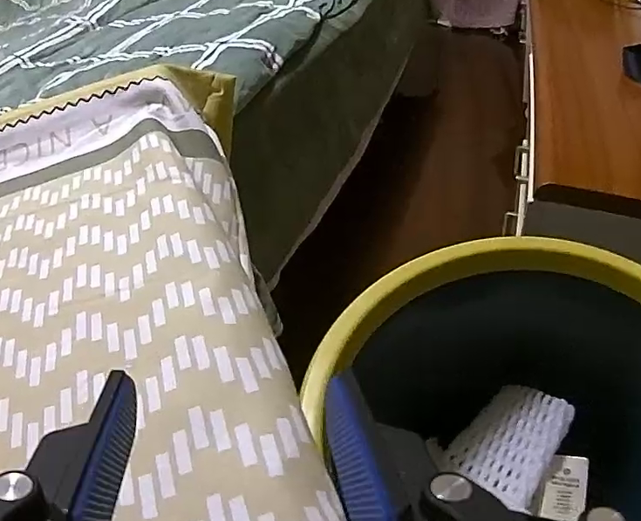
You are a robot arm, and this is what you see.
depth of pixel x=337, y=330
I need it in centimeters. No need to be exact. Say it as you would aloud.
Twenty-seven centimetres.
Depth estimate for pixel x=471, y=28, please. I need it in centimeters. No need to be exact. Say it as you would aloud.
Two hundred sixty-five centimetres.
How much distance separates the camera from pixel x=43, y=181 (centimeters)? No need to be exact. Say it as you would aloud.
Thirty-two centimetres.
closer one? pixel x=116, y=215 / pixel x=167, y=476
Pixel x=167, y=476.
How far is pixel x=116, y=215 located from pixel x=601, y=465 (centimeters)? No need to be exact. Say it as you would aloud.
Thirty-five centimetres.
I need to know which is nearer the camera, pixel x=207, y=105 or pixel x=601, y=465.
Pixel x=601, y=465.
